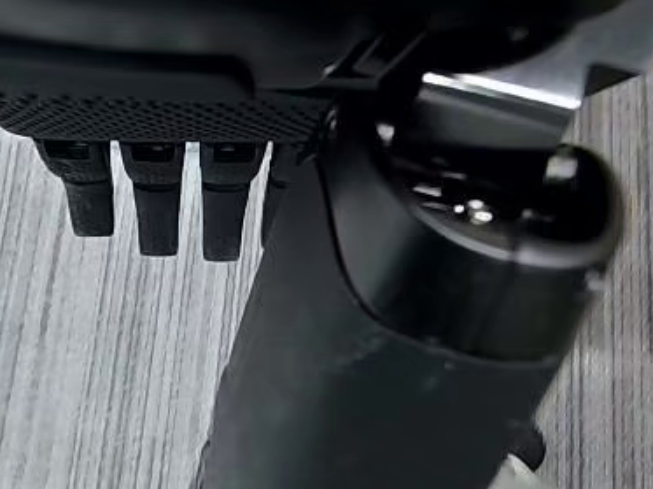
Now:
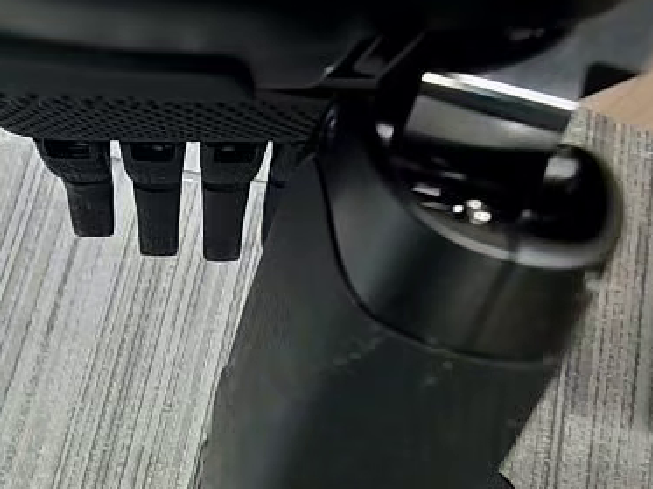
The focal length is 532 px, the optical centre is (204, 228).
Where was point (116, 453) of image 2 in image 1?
[128, 446]
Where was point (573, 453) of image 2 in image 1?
[596, 387]
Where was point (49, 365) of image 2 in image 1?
[49, 366]
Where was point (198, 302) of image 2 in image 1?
[194, 282]
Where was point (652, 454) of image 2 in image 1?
out of view
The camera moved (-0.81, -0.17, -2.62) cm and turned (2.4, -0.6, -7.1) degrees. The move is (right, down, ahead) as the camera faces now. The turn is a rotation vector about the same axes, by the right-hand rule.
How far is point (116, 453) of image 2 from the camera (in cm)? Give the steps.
Same point in image 1: (128, 446)
Lens distortion: small
Corrected for the turn = (128, 446) rotated by (-2.4, 0.6, 7.1) degrees = (104, 461)
Parallax in x = 104 - 116 = -12 px
Pixels from centre = 104 - 204 = -100 px
Depth = (focal length * move right - pixels from centre * move ahead) / parallax = (532 * (-0.81) - (-100) * (-2.62)) / (-12) = (-430.92 - 262) / (-12) = -692.92 / (-12) = 57.7 cm
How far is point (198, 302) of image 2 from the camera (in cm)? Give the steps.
Same point in image 1: (194, 282)
Lens distortion: small
Corrected for the turn = (194, 282) rotated by (-2.4, 0.6, 7.1) degrees = (192, 303)
Parallax in x = 192 - 198 = -6 px, too small to triangulate
Depth by eye ~ 61.3 cm
